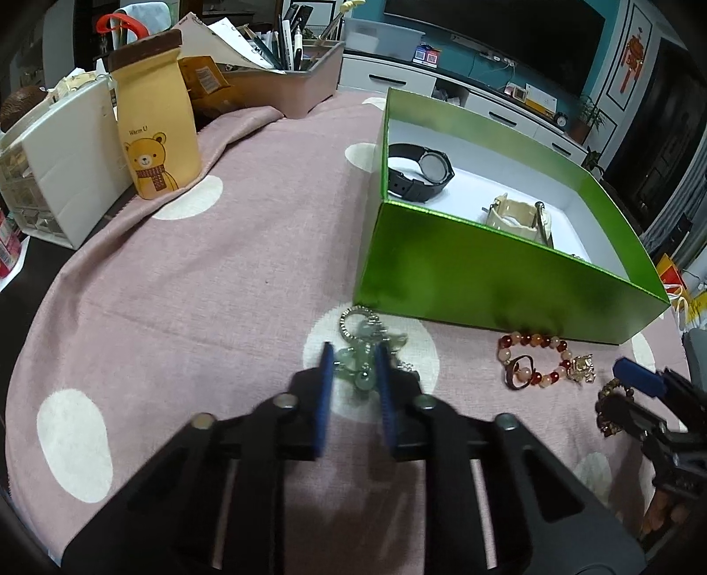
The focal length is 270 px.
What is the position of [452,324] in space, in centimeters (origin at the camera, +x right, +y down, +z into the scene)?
(6.0, 2.7, 15.5)

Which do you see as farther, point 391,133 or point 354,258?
point 391,133

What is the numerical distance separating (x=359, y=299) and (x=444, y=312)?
0.048m

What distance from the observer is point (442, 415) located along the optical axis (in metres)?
0.071

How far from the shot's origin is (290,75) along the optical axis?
24.8 centimetres

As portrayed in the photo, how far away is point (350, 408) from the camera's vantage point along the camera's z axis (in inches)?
4.66

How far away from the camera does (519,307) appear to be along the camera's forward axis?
0.433ft

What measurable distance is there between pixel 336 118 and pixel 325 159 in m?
0.122

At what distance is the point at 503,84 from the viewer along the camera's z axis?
1429 millimetres

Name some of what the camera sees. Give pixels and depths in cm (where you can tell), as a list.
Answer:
- metal ring [360, 349]
- black watch [420, 170]: 25.4 cm
- green box [486, 274]: 11.5 cm

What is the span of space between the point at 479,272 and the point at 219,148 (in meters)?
0.244

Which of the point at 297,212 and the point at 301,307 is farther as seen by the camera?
the point at 297,212

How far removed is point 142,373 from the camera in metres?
0.105

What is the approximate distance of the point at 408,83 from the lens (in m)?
1.355

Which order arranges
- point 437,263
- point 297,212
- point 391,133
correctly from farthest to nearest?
point 391,133 → point 297,212 → point 437,263

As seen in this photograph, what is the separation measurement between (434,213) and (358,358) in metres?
0.076

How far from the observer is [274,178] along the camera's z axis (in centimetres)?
21.3

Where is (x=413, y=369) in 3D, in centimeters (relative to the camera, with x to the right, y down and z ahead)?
(3.2, 4.6, 13.5)
